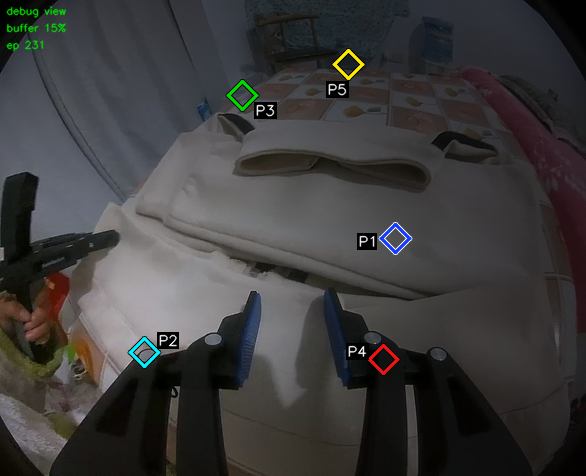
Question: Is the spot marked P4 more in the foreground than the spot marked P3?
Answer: Yes.

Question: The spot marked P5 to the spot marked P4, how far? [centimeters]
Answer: About 203.0 cm.

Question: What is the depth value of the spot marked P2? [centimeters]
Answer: About 6.5 cm.

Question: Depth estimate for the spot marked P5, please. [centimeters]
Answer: About 137.8 cm.

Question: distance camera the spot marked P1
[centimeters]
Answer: About 13.6 cm.

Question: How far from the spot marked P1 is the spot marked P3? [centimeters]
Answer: About 47.8 cm.

